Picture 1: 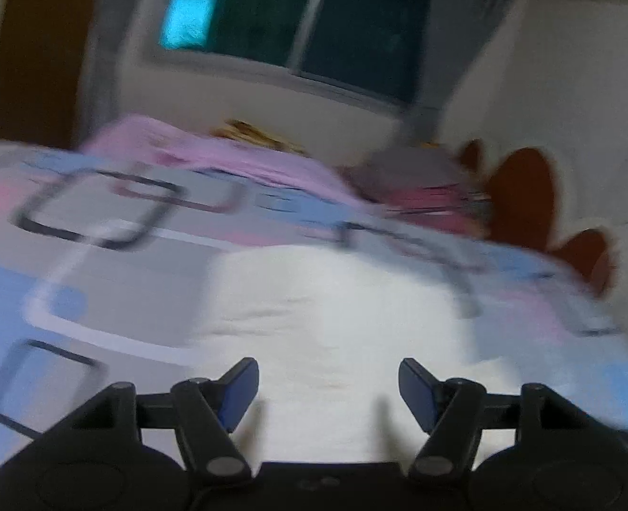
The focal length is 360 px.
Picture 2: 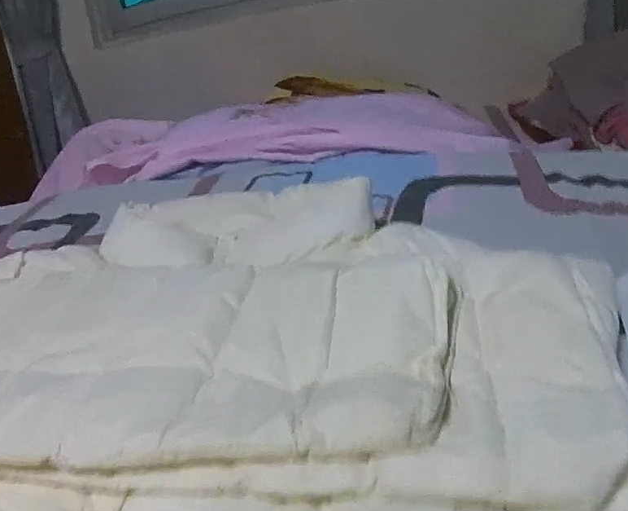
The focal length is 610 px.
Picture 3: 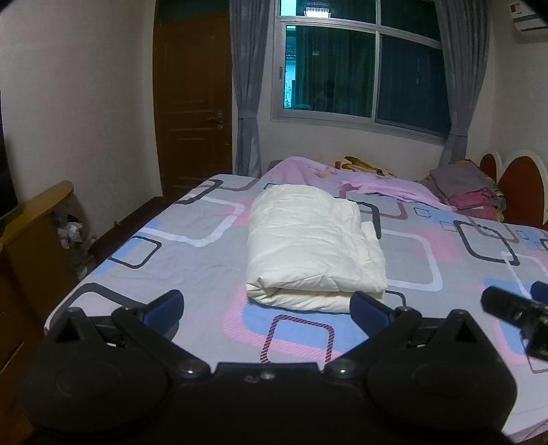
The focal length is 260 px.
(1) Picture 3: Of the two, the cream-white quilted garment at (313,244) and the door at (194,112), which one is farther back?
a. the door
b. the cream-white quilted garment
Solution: a.
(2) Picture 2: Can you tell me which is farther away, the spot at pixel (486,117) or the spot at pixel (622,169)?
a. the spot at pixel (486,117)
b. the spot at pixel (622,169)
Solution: a.
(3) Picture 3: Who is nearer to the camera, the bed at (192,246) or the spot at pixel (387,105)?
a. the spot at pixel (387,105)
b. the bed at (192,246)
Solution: b.
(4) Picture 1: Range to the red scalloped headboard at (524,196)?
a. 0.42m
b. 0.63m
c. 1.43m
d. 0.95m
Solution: c.
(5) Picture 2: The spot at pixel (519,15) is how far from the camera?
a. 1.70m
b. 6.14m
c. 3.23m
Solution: a.
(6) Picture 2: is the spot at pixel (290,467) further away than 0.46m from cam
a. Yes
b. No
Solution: b.
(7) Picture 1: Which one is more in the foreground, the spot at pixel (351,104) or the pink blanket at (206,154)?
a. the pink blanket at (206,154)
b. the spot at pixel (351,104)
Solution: a.
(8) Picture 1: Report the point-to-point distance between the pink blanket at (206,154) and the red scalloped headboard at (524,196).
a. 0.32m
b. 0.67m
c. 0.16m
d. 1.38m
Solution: d.
